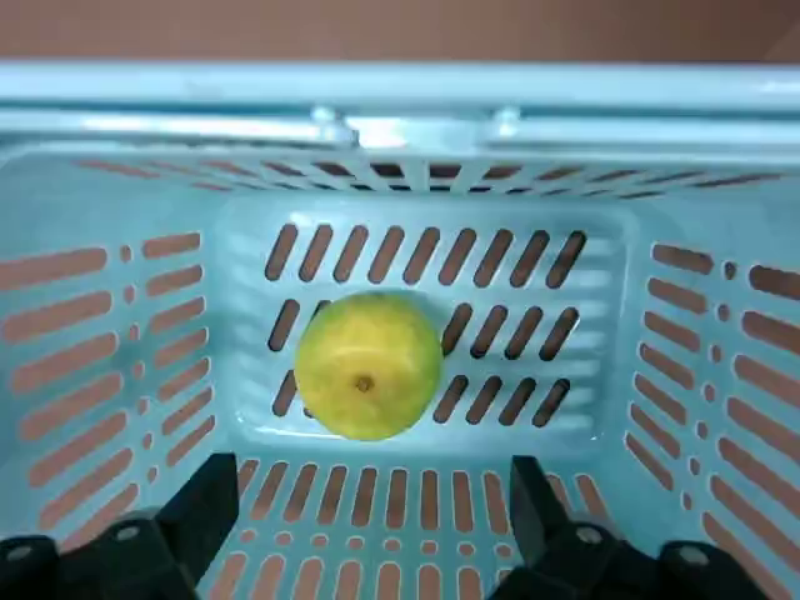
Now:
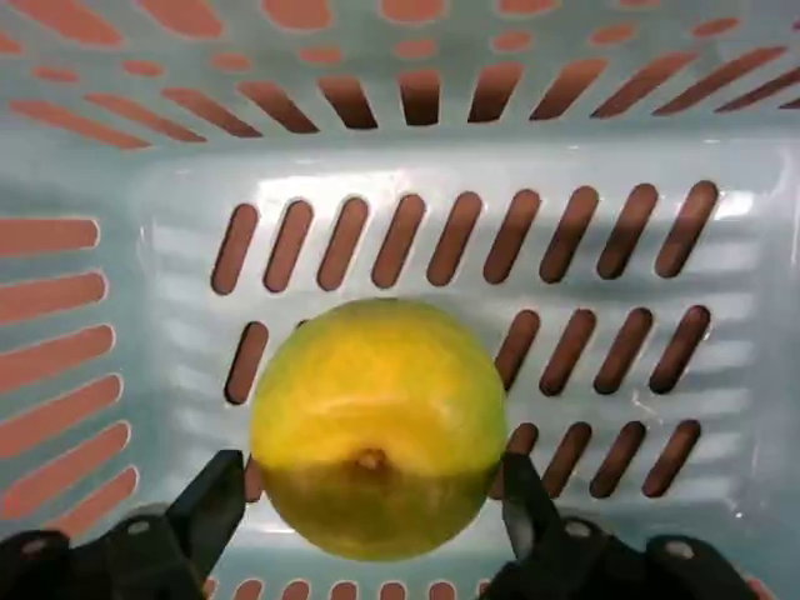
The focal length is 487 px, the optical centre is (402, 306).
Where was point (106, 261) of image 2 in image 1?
[204, 258]
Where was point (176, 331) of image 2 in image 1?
[240, 302]
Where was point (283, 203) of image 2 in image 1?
[314, 226]
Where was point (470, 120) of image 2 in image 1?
[432, 189]
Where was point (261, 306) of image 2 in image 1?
[296, 290]
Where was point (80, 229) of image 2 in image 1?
[192, 239]
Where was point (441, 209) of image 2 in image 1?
[414, 237]
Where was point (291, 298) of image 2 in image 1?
[316, 286]
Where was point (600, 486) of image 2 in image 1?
[506, 418]
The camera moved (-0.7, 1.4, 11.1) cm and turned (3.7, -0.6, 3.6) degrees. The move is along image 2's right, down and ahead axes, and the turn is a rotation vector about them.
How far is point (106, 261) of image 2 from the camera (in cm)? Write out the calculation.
Same point in image 1: (204, 258)
Lens distortion: small
Without the rotation = (204, 258) rotated by (-3.7, 0.6, -3.6) degrees = (209, 302)
Parallax in x = 209 - 106 = 103 px
Pixels from centre = 209 - 402 = -193 px
Depth = (focal length × move right - pixels from centre × move ahead) / parallax = (487 × (-0.7) - (-193) × 11.1) / 103 = (-340.9 - (-2142.3)) / 103 = 1801.4 / 103 = 17.5 cm
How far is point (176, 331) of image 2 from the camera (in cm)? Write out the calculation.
Same point in image 1: (240, 302)
Lens distortion: small
Without the rotation = (240, 302) rotated by (-3.7, 0.6, -3.6) degrees = (246, 343)
Parallax in x = 246 - 176 = 70 px
Pixels from centre = 246 - 402 = -156 px
Depth = (focal length × move right - pixels from centre × move ahead) / parallax = (487 × (-0.7) - (-156) × 11.1) / 70 = (-340.9 - (-1731.6)) / 70 = 1390.7 / 70 = 19.9 cm
